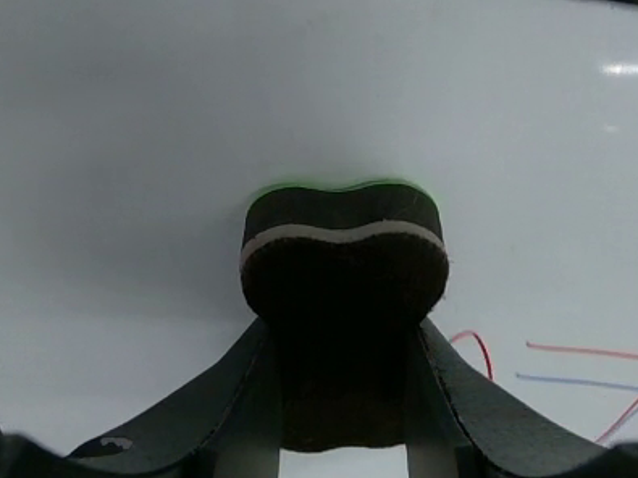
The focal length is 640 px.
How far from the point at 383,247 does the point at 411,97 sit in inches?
1.21

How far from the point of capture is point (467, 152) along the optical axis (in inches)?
5.08

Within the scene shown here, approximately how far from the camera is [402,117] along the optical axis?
12.4cm

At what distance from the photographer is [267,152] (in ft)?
0.42

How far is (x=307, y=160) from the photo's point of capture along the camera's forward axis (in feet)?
0.42

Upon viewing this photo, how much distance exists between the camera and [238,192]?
0.13 m

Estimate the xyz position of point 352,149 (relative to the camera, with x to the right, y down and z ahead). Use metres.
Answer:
(0.007, -0.018, 0.125)

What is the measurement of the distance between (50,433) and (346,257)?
12.9cm

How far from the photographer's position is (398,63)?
0.12 m

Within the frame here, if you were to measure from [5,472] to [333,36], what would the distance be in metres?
0.10

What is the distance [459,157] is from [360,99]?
0.02 meters

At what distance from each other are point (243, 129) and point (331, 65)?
0.02 meters

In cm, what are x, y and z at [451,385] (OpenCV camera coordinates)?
(2.0, 2.2, 9.6)

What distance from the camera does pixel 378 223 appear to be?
4.61 inches

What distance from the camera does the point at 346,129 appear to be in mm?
124

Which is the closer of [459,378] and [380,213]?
[459,378]

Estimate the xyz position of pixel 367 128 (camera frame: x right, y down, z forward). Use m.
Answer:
(0.010, -0.022, 0.124)

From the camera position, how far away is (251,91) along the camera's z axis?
0.409ft

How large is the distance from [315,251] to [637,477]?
0.08m
